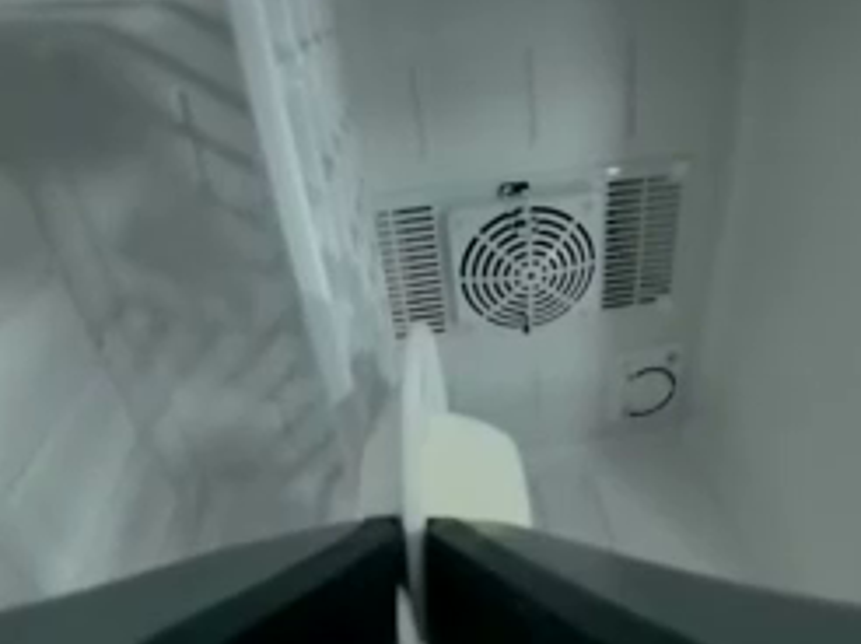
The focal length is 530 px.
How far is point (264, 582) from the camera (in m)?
0.073
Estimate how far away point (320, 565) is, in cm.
8.3
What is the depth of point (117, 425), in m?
0.273
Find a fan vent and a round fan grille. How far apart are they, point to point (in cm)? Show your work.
Fan vent: pixel (642, 204), depth ≈ 29.3 cm
Round fan grille: pixel (526, 271), depth ≈ 29.8 cm
Difference across the image ≈ 7.9 cm
Depth difference = 29.8 - 29.3 = 0.5 cm
Total distance = √(difference across the image² + depth difference²) = √(7.9² + 0.5²) = 7.9 cm
